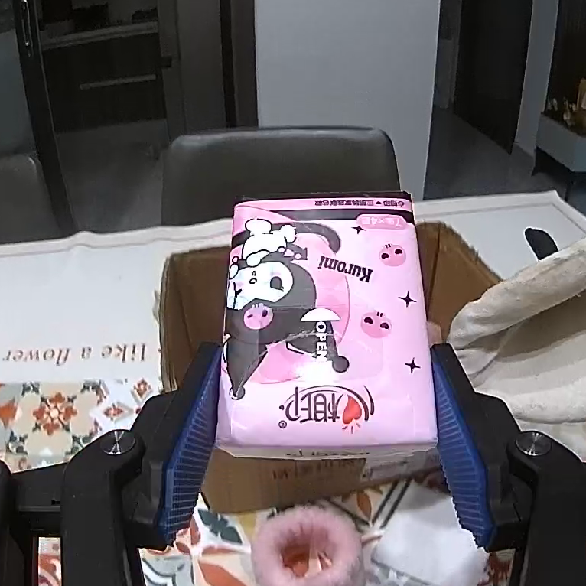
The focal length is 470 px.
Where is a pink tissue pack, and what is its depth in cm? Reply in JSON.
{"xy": [327, 362], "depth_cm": 10.3}
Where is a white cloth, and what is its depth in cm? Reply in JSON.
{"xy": [578, 334], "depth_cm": 14.0}
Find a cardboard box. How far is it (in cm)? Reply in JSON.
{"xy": [454, 275], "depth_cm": 37.6}
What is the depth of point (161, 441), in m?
0.076
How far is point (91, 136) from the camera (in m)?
3.034
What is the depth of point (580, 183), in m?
2.335
